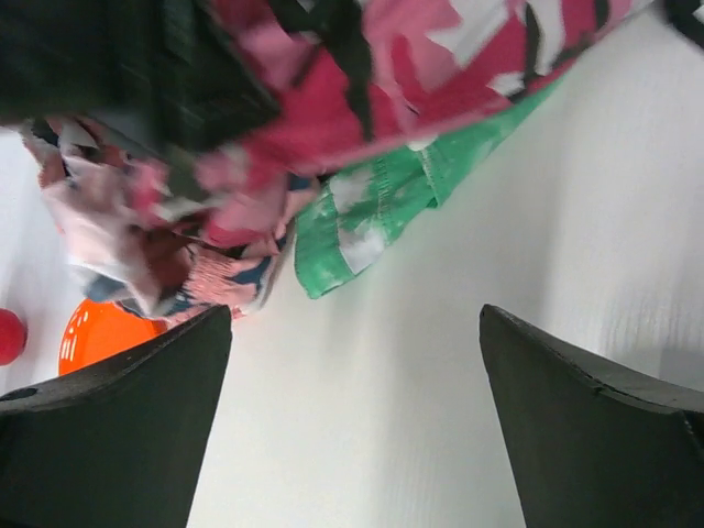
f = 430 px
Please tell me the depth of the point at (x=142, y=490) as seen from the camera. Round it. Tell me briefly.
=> Estimated at 0.09 metres.
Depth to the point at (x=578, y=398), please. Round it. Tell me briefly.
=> 0.08 metres or so.
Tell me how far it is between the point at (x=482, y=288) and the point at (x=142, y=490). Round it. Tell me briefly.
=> 0.25 metres or so.
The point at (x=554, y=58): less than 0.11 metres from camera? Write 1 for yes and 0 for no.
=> 0
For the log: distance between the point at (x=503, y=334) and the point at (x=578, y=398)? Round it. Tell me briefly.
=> 0.04 metres
